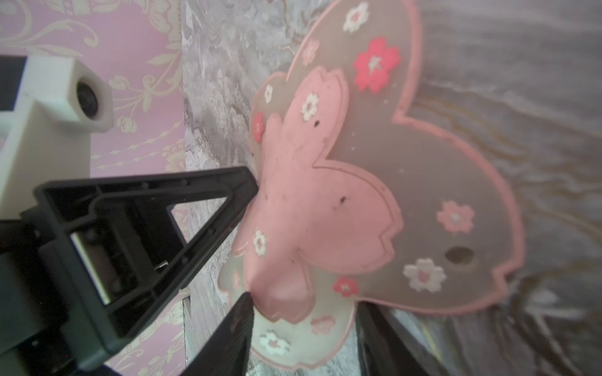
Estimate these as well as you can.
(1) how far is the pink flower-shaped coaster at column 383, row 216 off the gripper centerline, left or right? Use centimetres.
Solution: right: 3.0 cm
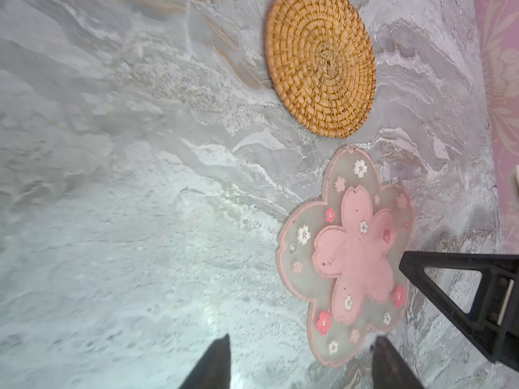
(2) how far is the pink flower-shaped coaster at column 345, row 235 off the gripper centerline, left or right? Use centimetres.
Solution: right: 3.7 cm
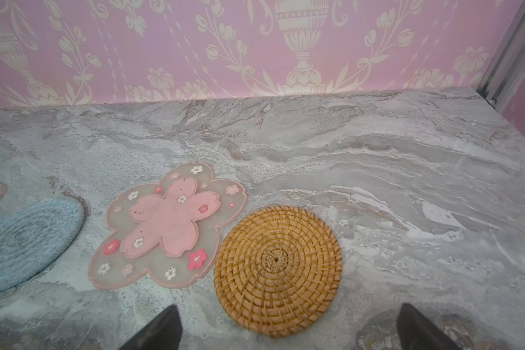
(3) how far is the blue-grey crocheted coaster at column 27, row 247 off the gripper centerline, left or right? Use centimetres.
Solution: left: 25.5 cm
